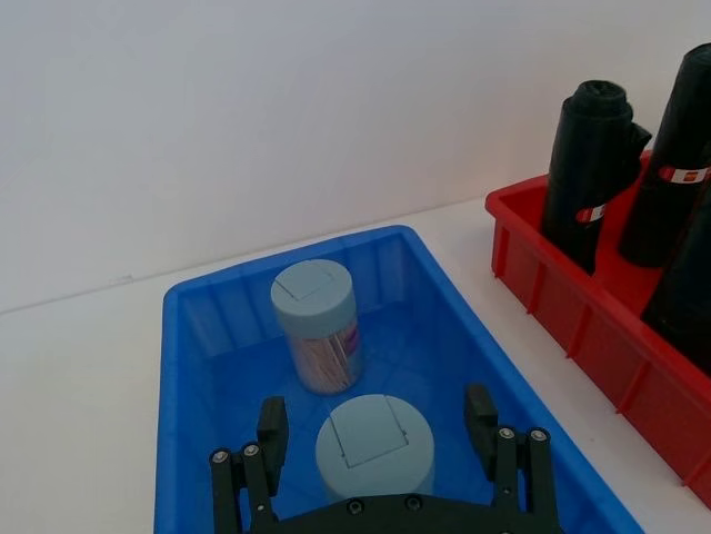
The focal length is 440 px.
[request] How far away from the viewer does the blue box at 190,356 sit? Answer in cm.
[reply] 26.6 cm.
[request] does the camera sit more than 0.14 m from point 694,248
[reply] Yes
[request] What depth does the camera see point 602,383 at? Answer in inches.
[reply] Depth: 11.0 in.
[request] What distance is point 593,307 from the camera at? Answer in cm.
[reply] Approximately 25.3 cm.
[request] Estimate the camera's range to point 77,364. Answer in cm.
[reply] Around 33.6 cm.
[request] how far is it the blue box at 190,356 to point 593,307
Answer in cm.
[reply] That's roughly 24.1 cm.
